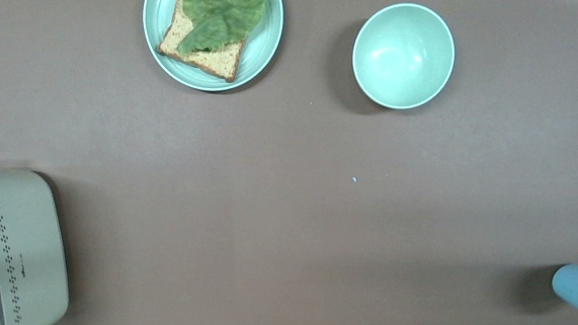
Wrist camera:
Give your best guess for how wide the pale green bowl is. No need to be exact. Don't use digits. Thirteen centimetres
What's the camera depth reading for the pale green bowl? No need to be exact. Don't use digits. Fifty-five centimetres
